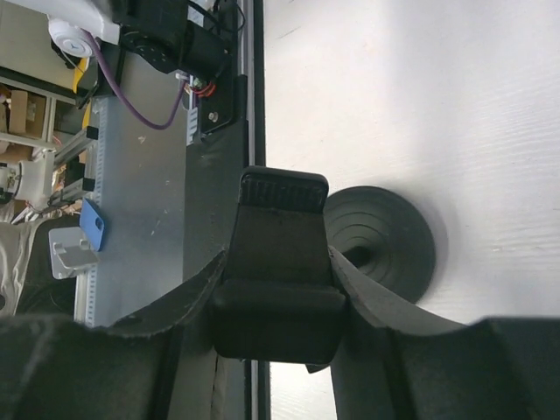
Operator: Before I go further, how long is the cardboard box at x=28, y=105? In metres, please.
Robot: 0.26
